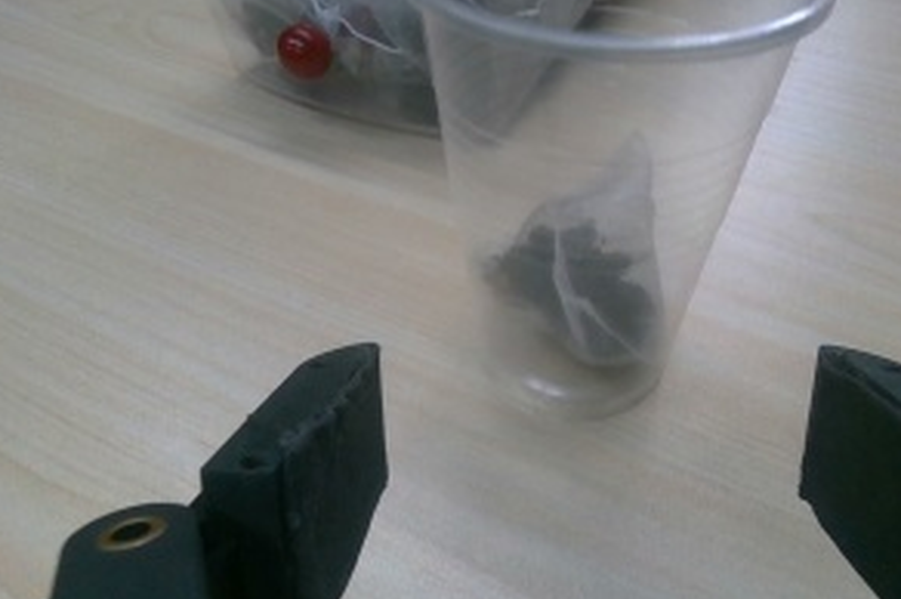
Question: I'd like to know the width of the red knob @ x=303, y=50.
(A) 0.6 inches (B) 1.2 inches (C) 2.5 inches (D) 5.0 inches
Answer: A

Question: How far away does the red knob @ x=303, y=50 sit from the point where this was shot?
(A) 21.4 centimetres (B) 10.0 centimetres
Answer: A

